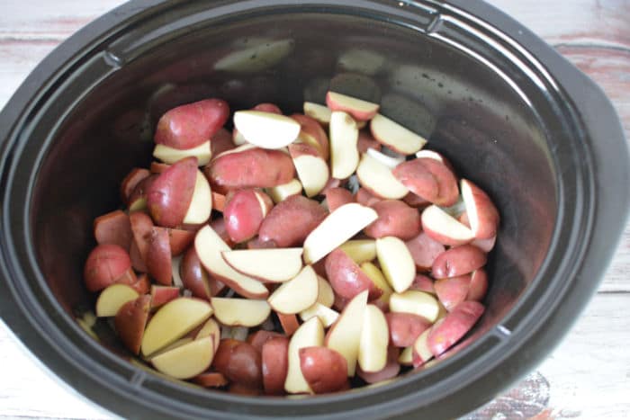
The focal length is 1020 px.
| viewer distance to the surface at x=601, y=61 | 721 millimetres |
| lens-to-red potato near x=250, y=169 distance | 624 millimetres |
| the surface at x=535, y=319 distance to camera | 507 millimetres |
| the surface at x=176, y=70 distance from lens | 620 millimetres |
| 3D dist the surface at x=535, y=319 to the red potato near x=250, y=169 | 206 millimetres |
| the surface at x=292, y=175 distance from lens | 638 millimetres |
